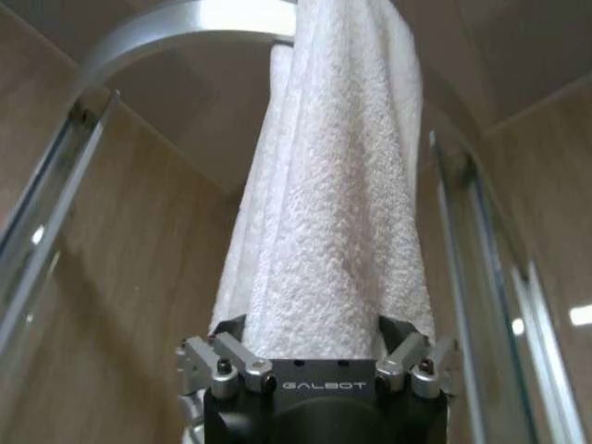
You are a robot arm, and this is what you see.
| deeper object, pixel (454, 141) vs pixel (244, 138) | Pixel (244, 138). |
| nearer item, pixel (552, 340) vs pixel (201, 206) | Pixel (552, 340). |
| camera depth of pixel (473, 227) | 47.3 centimetres. |
| 3D distance between pixel (553, 49) and pixel (244, 138) | 86.4 centimetres. |
| Euclidean distance pixel (454, 141) to pixel (473, 227) | 11.7 centimetres. |
| distance between pixel (552, 340) and pixel (201, 206) | 98.5 centimetres. |
| pixel (553, 49) depth from viewpoint | 78.7 centimetres. |
